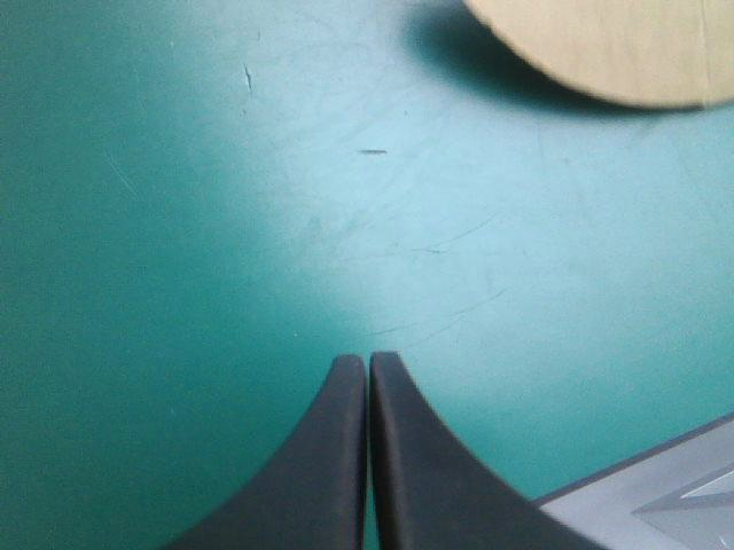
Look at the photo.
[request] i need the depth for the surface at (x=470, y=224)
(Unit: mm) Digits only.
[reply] 184
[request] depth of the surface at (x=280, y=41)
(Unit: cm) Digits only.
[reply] 18.5
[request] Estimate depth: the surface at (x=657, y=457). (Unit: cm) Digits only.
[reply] 18.3
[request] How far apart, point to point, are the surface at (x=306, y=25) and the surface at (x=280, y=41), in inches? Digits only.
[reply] 0.4
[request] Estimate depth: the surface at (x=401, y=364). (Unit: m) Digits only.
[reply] 0.110
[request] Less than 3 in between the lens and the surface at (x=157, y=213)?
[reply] No
